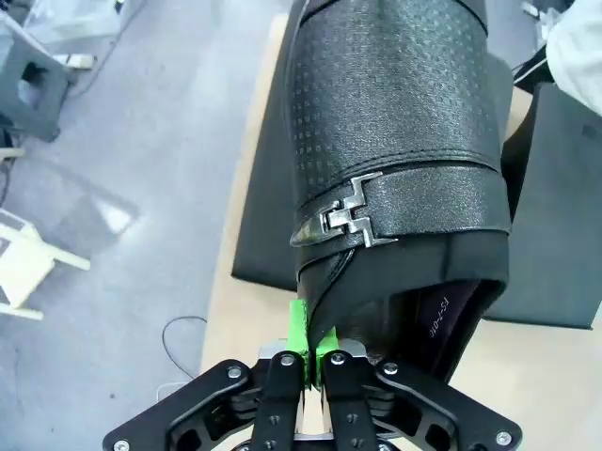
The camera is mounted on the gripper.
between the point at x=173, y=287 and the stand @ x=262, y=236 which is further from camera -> The point at x=173, y=287.
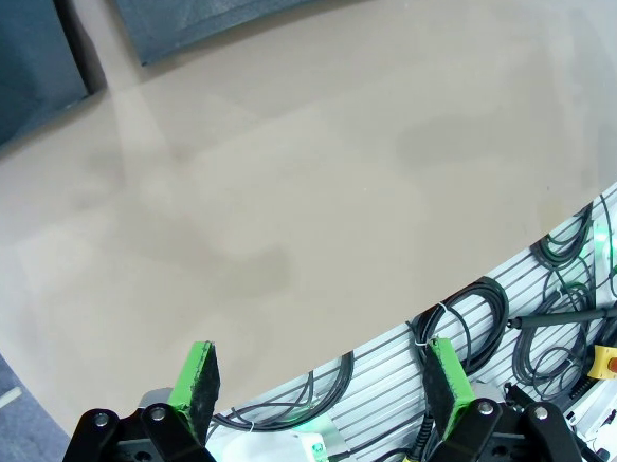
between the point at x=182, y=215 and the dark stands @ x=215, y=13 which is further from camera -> The point at x=182, y=215.
